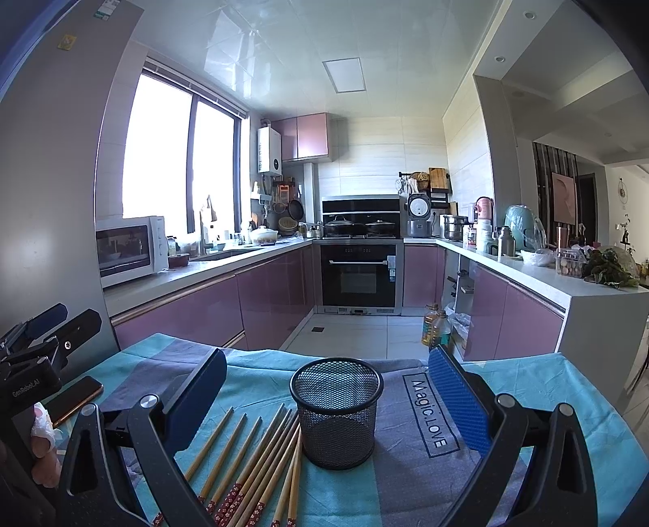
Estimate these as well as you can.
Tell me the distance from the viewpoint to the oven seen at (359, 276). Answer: Around 2.48 metres.
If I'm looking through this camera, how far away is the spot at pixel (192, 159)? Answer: Around 1.60 metres.
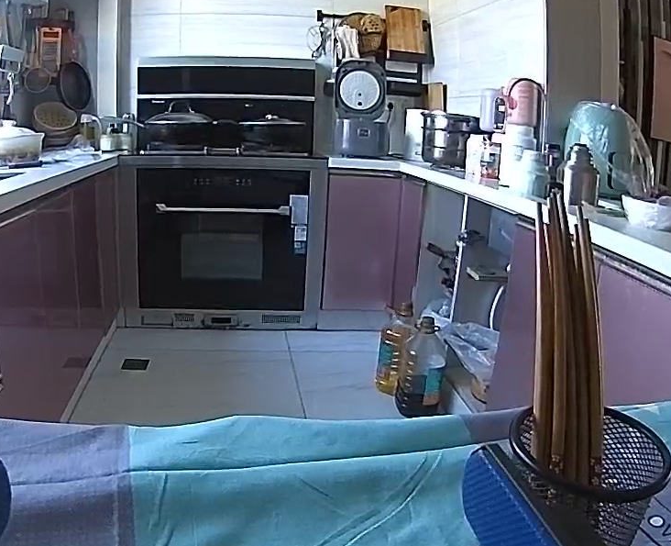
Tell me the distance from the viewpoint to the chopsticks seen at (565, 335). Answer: Around 0.29 metres.
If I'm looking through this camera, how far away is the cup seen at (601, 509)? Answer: Around 0.21 metres.
